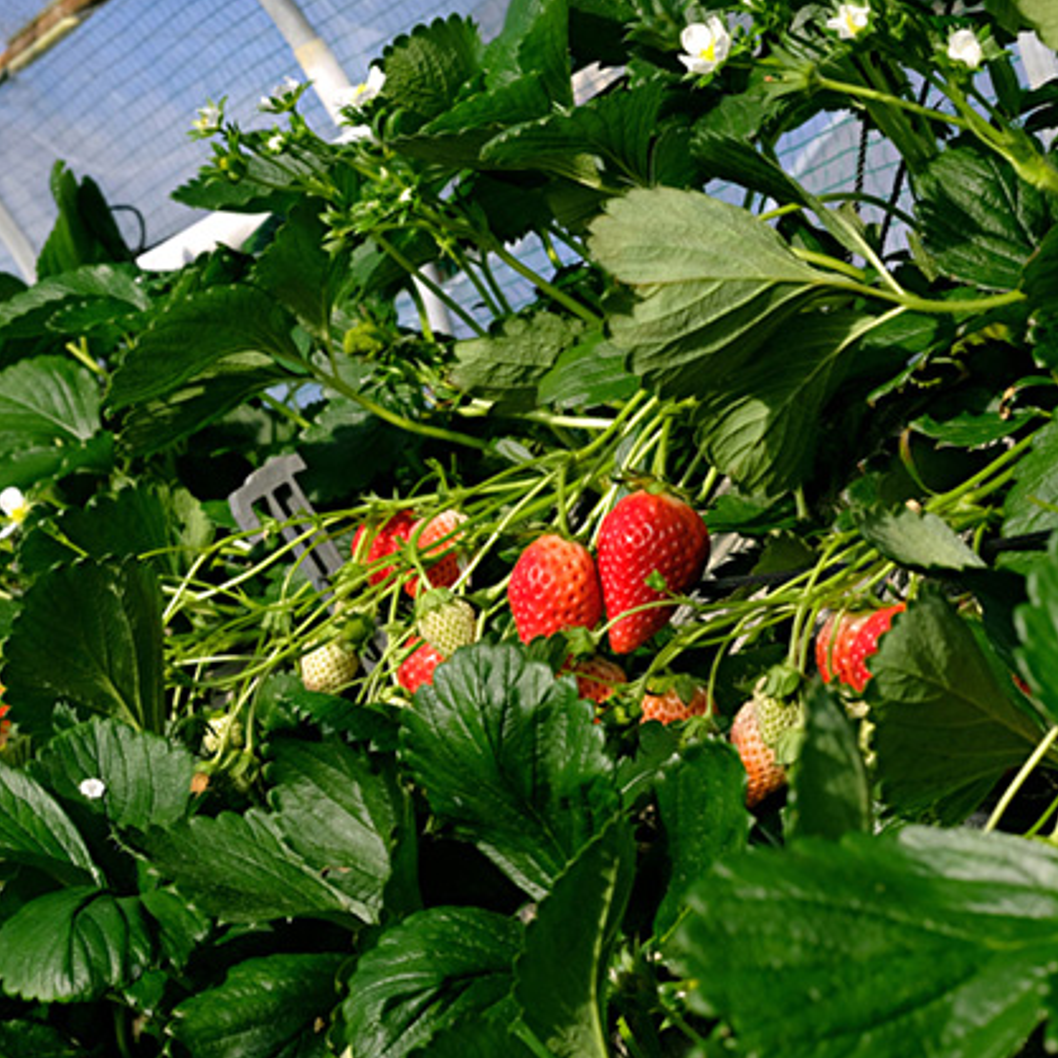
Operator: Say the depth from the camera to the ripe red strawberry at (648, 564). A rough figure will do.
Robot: 22 in.
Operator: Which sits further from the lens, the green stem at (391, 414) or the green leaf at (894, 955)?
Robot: The green stem.
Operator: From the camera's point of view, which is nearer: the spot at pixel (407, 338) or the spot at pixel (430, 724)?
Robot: The spot at pixel (430, 724).
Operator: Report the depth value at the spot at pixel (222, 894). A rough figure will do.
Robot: 21 in.
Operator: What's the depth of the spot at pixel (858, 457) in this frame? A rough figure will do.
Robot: 22 in.
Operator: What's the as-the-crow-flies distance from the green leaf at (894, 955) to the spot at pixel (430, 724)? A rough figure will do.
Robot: 7 in.
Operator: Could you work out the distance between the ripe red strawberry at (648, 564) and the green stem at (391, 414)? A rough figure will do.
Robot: 5 in.
